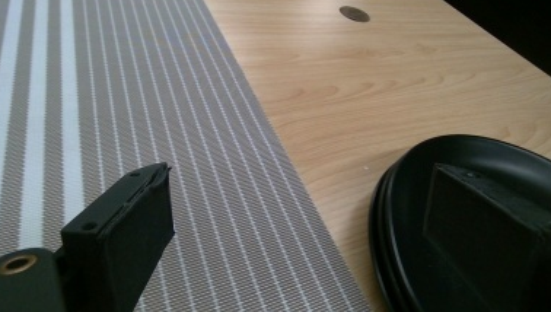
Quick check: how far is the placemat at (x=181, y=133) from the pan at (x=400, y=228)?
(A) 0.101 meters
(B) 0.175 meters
(B)
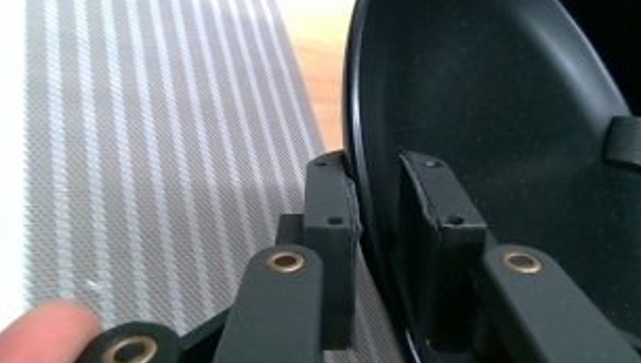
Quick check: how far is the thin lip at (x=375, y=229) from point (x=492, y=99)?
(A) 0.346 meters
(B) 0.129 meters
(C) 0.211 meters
(B)
